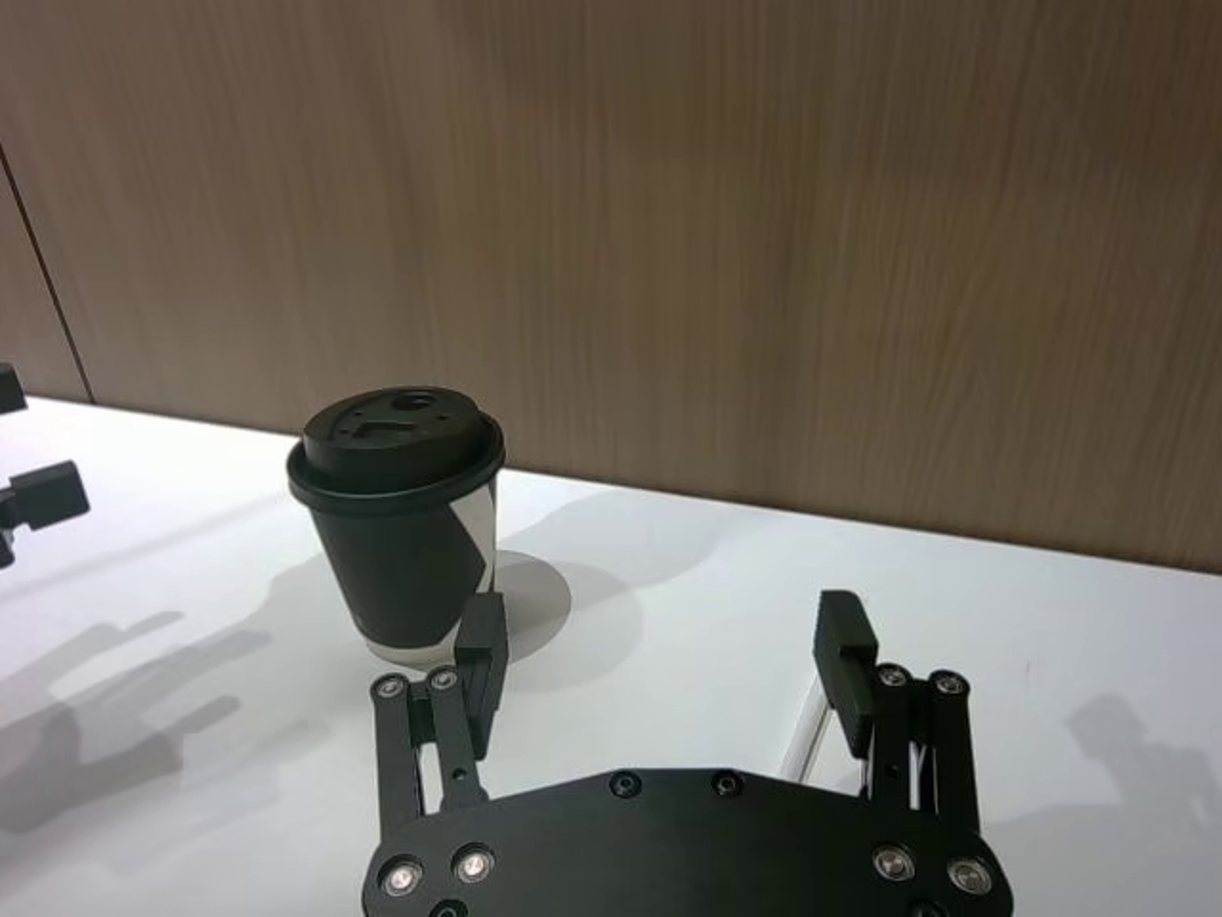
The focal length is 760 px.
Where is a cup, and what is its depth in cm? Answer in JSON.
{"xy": [403, 518], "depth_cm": 28.6}
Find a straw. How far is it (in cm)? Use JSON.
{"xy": [806, 730], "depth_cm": 29.8}
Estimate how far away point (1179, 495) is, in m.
0.367
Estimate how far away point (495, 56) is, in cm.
37.7
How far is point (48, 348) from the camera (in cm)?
58.3
